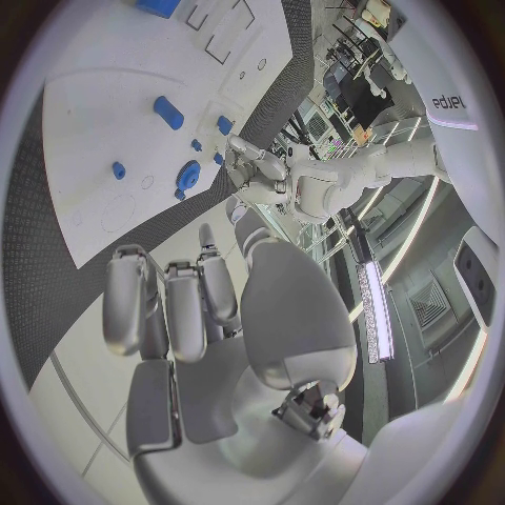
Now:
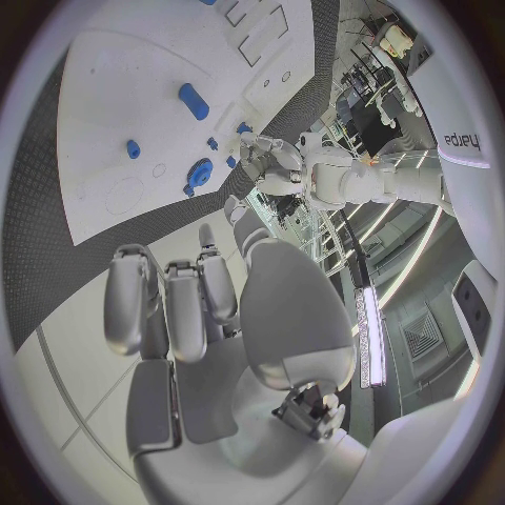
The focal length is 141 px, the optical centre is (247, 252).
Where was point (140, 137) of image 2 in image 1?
[124, 157]
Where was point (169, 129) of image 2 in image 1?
[151, 143]
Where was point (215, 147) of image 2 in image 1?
[199, 148]
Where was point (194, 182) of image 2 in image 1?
[183, 186]
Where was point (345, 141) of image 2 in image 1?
[337, 117]
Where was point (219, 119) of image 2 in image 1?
[199, 120]
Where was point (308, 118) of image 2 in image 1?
[294, 101]
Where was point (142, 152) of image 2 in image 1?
[128, 170]
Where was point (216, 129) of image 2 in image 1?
[197, 131]
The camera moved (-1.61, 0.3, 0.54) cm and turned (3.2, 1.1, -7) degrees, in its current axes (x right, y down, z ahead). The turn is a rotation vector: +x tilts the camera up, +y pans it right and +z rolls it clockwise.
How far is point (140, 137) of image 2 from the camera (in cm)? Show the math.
Match in image 1: (124, 157)
Lens distortion: too large to triangulate
Estimated depth ≈ 11.6 cm
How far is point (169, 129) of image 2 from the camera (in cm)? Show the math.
Match in image 1: (151, 143)
Lens distortion: too large to triangulate
Estimated depth ≈ 14.4 cm
